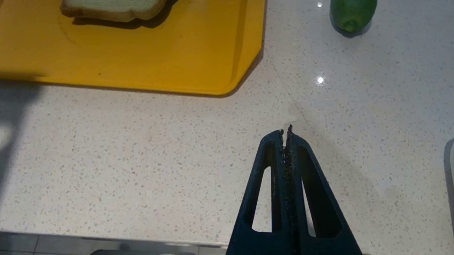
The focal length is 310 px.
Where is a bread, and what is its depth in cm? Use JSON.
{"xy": [122, 4], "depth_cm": 40.9}
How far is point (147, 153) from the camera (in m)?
0.369
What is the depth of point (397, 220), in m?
0.351
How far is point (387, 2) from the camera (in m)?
0.481
